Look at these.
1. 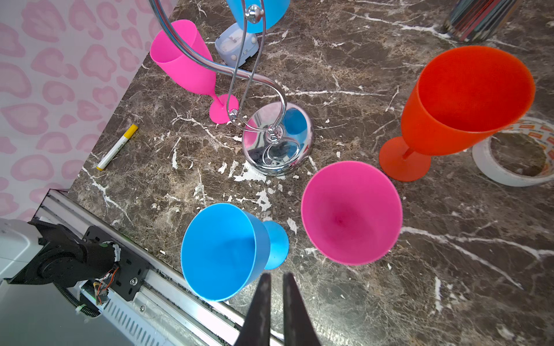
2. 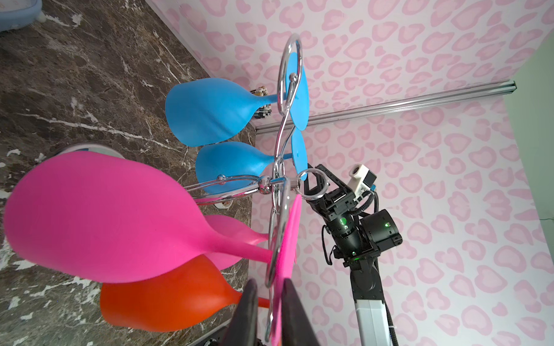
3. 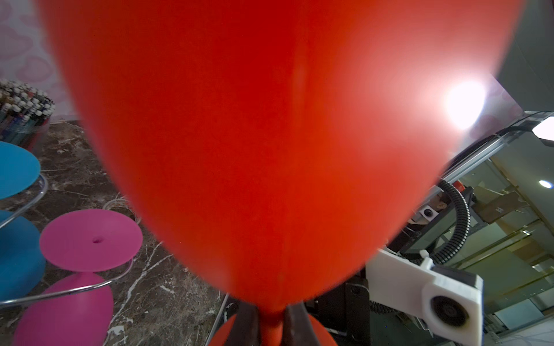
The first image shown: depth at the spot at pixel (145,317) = 359mm
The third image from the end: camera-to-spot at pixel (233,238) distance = 270mm
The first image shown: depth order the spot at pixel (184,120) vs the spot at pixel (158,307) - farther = the spot at pixel (184,120)
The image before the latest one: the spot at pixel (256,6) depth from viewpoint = 502mm
